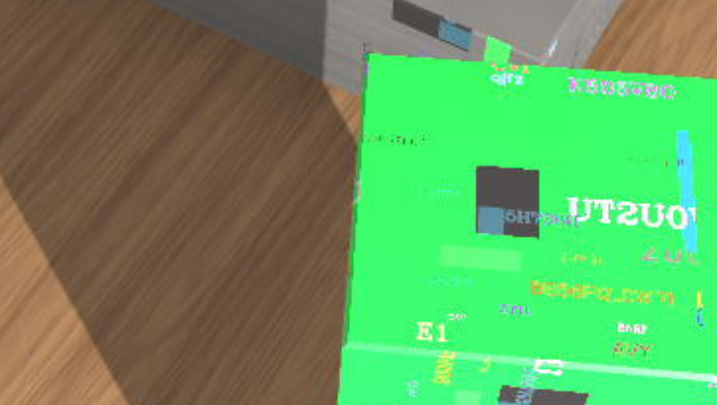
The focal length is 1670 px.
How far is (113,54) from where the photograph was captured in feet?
1.802

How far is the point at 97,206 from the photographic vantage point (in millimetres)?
515

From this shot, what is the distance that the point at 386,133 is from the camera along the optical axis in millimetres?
291

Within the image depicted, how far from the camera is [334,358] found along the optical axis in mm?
490

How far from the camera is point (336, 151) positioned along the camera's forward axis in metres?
0.532

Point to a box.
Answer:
(540, 319)
